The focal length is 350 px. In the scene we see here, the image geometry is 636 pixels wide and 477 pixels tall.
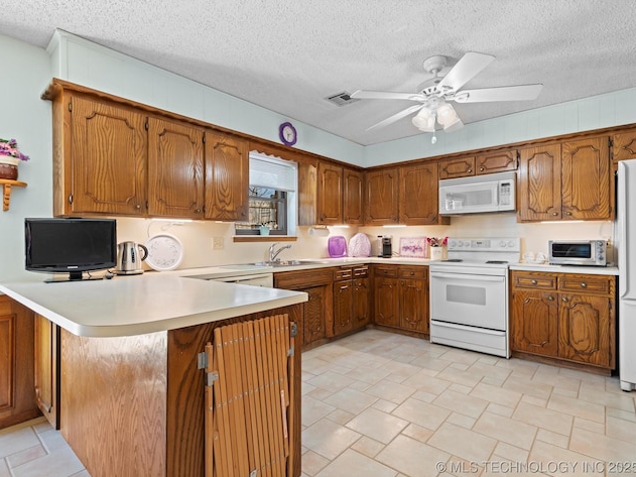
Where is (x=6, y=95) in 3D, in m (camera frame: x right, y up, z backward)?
(-2.05, 0.94, -2.30)

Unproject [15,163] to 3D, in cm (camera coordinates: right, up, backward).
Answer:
(-194, 48, -223)

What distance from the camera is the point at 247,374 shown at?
1372 mm

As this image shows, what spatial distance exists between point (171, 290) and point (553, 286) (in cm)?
324

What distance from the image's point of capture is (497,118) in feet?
12.3

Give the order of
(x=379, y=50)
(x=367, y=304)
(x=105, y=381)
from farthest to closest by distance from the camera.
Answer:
(x=367, y=304), (x=379, y=50), (x=105, y=381)

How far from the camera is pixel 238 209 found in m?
3.26

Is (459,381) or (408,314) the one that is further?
(408,314)

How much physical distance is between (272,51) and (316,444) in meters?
2.57

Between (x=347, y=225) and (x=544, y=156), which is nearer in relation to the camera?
(x=544, y=156)

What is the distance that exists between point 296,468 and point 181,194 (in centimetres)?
213

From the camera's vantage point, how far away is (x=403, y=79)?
2.85m

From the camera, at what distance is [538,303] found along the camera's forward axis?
326 cm

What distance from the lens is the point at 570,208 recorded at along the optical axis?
10.8 feet

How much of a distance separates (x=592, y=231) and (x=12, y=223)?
4.88 meters

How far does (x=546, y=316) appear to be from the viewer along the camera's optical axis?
3.21 metres

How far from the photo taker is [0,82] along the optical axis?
7.47 feet

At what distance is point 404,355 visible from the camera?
350cm

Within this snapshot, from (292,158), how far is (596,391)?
3447 millimetres

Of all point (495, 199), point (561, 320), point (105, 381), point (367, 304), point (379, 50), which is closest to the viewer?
point (105, 381)

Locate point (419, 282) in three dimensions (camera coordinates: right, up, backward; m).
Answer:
(1.19, -0.52, -4.03)

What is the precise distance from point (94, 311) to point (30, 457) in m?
1.41
